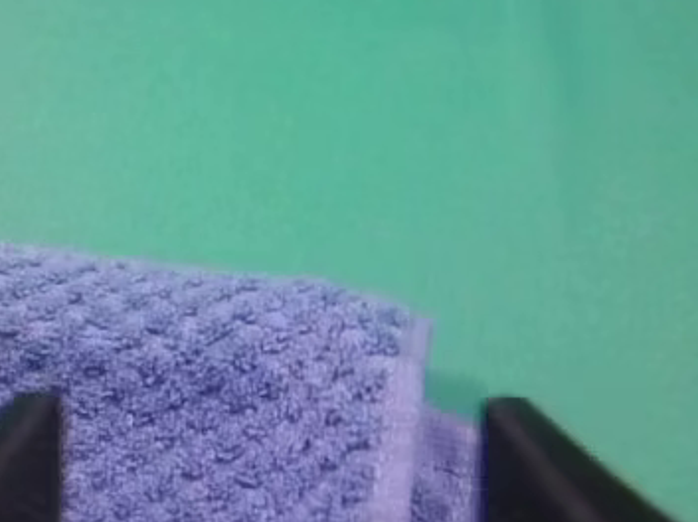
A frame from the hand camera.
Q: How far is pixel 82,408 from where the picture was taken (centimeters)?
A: 20.1 centimeters
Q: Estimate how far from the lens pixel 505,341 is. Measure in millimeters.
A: 241 millimeters
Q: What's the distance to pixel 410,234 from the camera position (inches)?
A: 9.9 inches
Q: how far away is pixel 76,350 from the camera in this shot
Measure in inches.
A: 8.0 inches
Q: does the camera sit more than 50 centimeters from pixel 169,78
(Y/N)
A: N
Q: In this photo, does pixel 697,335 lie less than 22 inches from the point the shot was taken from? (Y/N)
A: Y
